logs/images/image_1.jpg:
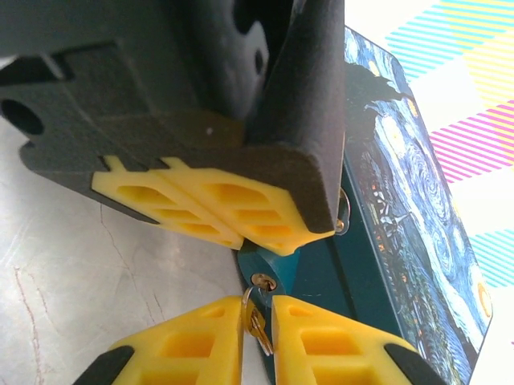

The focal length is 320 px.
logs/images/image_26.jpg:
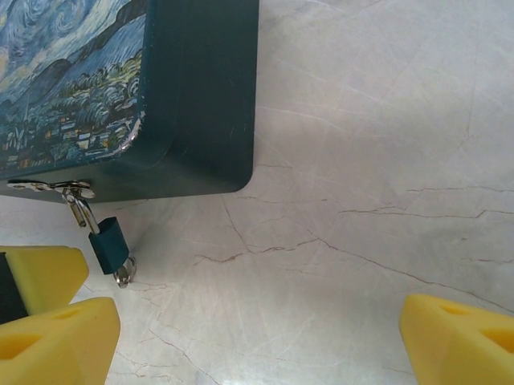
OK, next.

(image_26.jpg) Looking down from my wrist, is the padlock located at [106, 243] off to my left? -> yes
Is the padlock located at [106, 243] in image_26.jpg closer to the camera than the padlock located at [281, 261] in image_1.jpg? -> no
